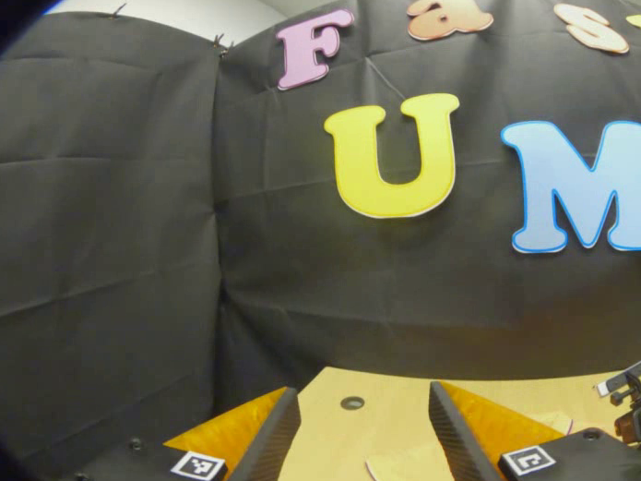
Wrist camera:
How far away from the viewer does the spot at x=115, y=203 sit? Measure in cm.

I'd say 74.7 centimeters.

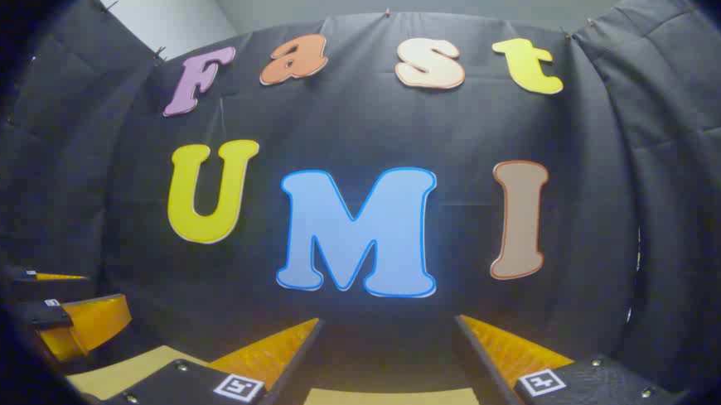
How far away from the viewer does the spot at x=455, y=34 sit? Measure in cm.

I'd say 101.8 centimeters.

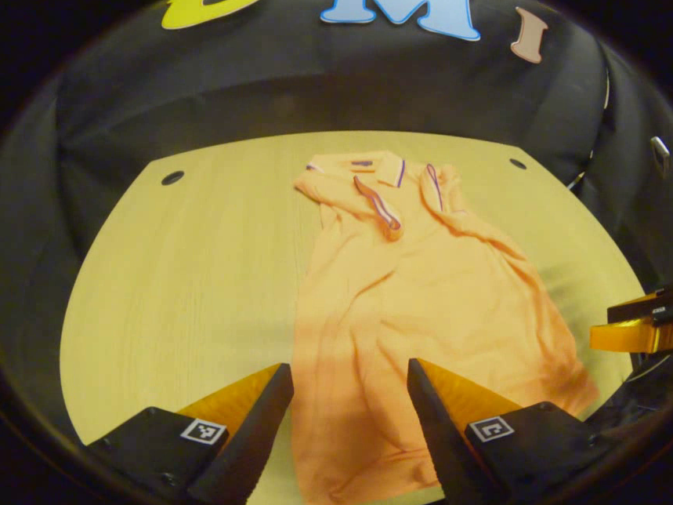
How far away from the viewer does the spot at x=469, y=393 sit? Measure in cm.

I'd say 8.9 centimeters.

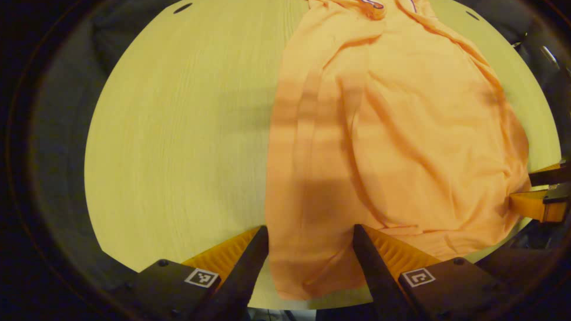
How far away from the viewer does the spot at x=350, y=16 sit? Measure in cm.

I'd say 18.2 centimeters.

